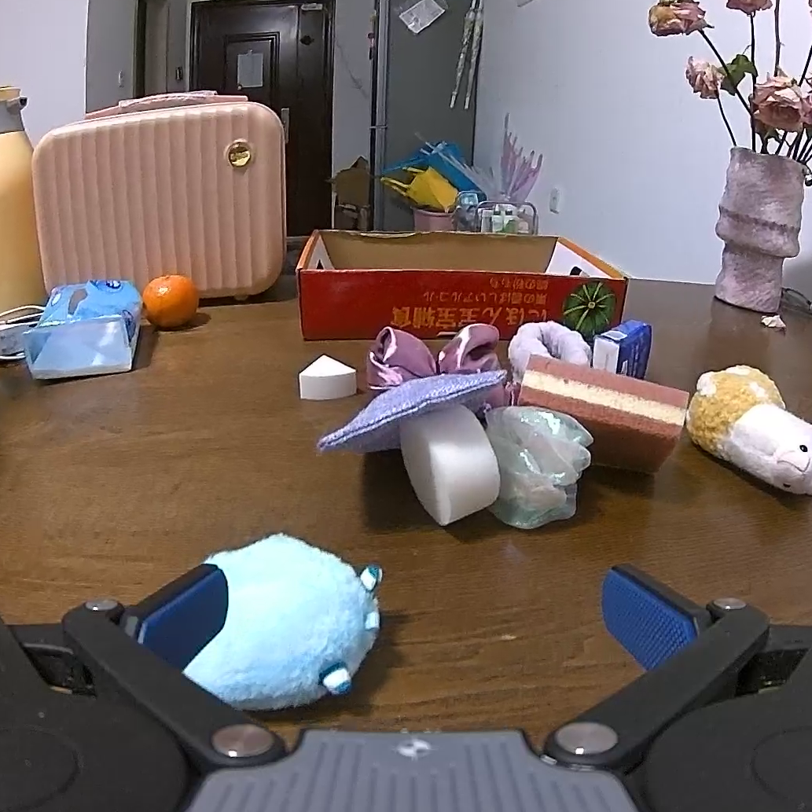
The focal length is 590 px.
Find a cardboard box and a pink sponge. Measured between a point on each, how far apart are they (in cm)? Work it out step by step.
Cardboard box: at (426, 284), depth ≈ 54.8 cm
Pink sponge: at (636, 420), depth ≈ 32.1 cm
Offset in the image plane ≈ 17.5 cm
Depth offset = 54.8 − 32.1 = 22.7 cm
Total distance = √(offset in the image plane² + depth offset²) = √(17.5² + 22.7²) = 28.7 cm
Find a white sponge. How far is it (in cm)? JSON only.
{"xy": [448, 455], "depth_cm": 29.3}
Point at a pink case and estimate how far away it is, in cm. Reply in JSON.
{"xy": [137, 196], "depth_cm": 58.0}
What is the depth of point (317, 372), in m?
0.451
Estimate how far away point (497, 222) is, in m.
2.122
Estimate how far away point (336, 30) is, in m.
3.994
